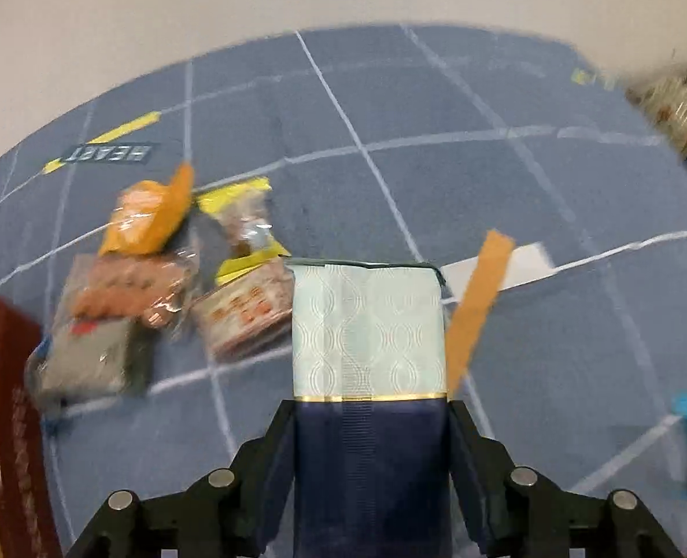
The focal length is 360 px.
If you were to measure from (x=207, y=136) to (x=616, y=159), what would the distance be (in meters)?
0.372

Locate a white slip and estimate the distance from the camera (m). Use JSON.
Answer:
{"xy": [520, 265], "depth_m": 0.200}

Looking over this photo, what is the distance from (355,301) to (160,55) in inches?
15.73

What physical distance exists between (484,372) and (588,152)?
247mm

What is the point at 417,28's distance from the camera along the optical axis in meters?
0.360

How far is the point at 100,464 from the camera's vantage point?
0.472ft

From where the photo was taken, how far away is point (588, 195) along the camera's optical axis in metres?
0.232

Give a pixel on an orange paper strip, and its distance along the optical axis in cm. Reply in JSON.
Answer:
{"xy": [476, 296], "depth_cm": 19.0}

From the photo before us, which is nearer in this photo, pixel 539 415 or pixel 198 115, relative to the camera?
pixel 539 415

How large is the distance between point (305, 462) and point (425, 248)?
0.465 feet

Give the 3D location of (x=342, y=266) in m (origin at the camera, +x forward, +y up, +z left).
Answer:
(0.130, 0.004, 0.000)

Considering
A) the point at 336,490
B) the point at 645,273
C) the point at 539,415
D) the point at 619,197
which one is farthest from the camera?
the point at 619,197

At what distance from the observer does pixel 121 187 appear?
237 millimetres

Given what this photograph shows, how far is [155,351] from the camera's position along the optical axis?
0.574 ft

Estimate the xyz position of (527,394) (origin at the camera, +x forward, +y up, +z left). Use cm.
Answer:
(16.3, -5.9, -9.7)

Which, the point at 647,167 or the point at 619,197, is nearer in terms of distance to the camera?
the point at 619,197

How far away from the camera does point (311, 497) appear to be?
95 millimetres

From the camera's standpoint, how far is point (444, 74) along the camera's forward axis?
0.305m

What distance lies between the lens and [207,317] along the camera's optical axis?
16.0 cm
